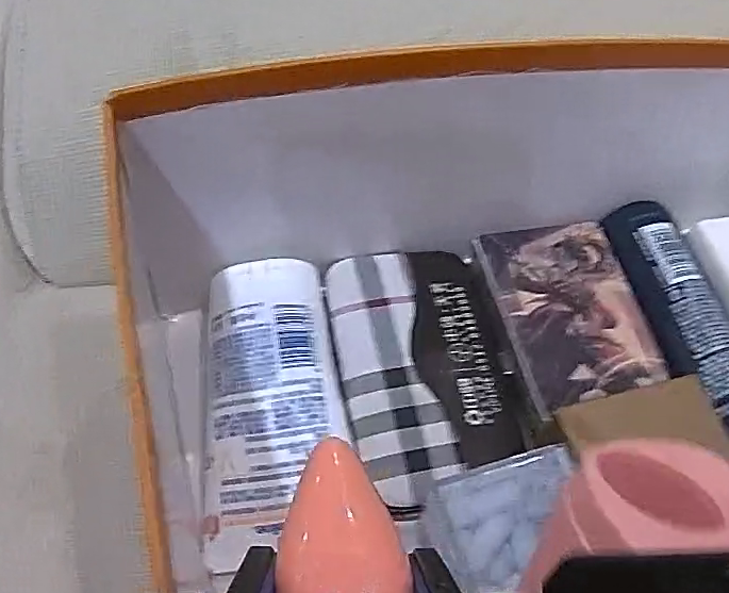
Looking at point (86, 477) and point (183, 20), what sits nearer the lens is point (86, 477).
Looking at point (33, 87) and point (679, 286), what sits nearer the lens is point (679, 286).
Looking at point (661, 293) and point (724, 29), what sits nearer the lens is point (661, 293).
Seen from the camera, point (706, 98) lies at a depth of 13 inches.
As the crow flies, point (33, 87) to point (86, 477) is 8 inches.
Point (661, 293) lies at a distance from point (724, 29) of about 9 inches.
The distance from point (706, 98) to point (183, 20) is 10 inches.
